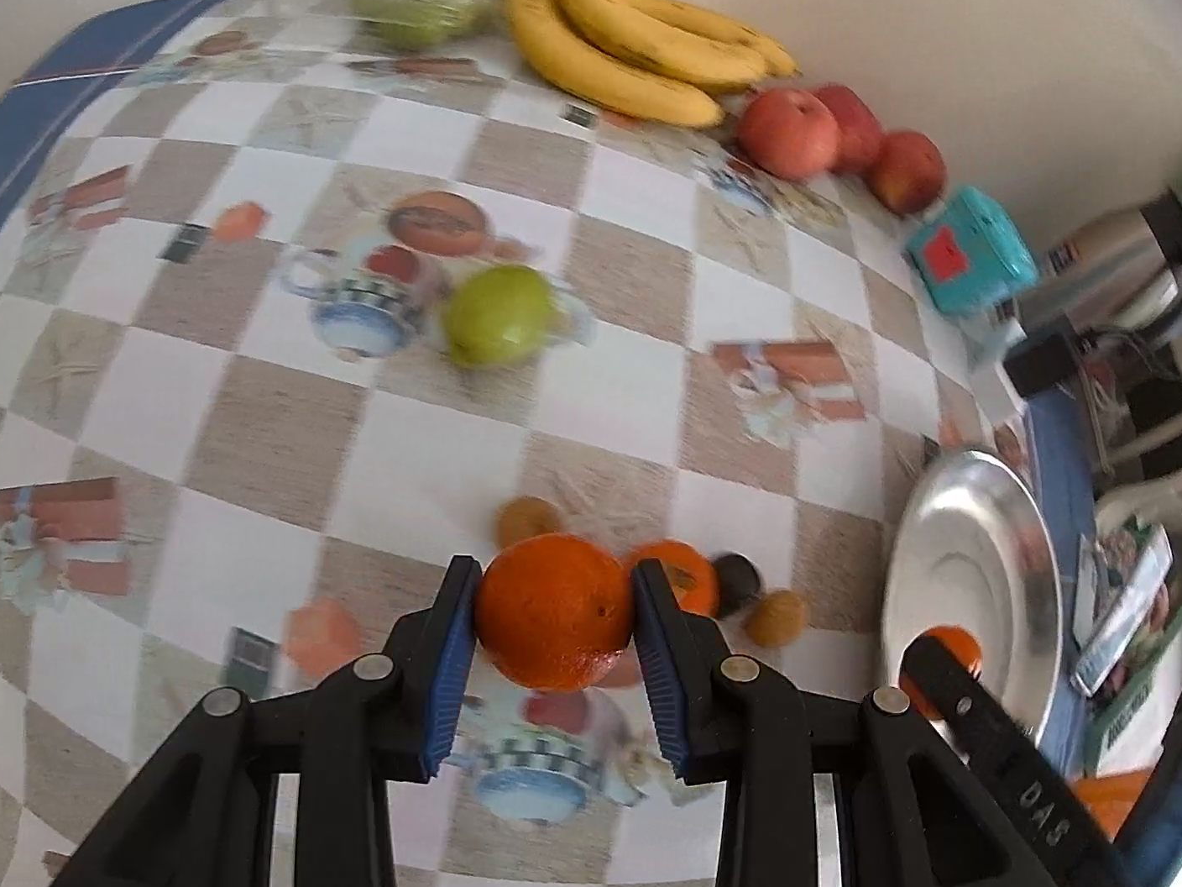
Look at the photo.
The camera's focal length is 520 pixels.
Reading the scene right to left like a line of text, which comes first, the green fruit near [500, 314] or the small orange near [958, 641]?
the small orange
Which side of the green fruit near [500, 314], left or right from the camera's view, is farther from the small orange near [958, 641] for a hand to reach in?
left
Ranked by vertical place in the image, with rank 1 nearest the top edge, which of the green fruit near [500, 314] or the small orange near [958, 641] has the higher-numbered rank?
the small orange
